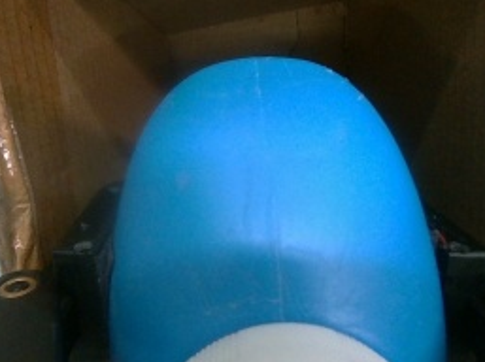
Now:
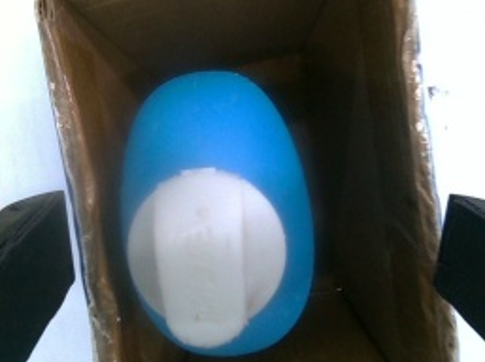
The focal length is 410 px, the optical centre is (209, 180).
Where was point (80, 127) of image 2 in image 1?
[3, 109]
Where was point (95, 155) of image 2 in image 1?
[35, 154]
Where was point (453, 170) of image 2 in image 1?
out of view
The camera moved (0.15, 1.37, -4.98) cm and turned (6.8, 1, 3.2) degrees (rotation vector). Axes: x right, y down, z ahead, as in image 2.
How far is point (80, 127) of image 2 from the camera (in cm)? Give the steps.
Match in image 1: (3, 109)
Lens distortion: small
Corrected for the turn = (3, 109) rotated by (-6.8, -1, -3.2) degrees = (-6, 170)
Parallax in x = -6 - 80 = -86 px
Pixels from centre = -6 - 209 = -215 px
Depth = (focal length · move right - pixels from centre · move ahead) / parallax = (410 · 0.15 - (-215) · (-4.98)) / (-86) = (61.5 - 1070.7) / (-86) = -1009.2 / (-86) = 11.7 cm
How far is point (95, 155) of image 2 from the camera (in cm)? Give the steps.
Match in image 1: (35, 154)
Lens distortion: small
Corrected for the turn = (35, 154) rotated by (-6.8, -1, -3.2) degrees = (26, 213)
Parallax in x = 26 - 95 = -69 px
Pixels from centre = 26 - 209 = -183 px
Depth = (focal length · move right - pixels from centre · move ahead) / parallax = (410 · 0.15 - (-183) · (-4.98)) / (-69) = (61.5 - 911.34) / (-69) = -849.84 / (-69) = 12.3 cm
